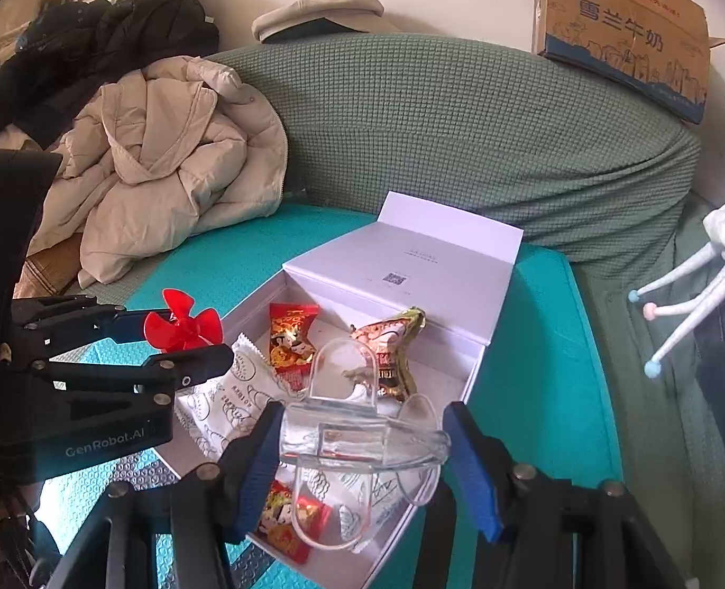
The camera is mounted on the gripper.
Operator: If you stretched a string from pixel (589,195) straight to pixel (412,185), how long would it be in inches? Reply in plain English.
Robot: Somewhere around 11.5 in.
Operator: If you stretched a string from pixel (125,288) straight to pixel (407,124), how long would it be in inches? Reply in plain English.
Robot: Somewhere around 20.0 in.
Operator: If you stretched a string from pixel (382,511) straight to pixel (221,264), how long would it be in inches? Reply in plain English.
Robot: Somewhere around 15.5 in.
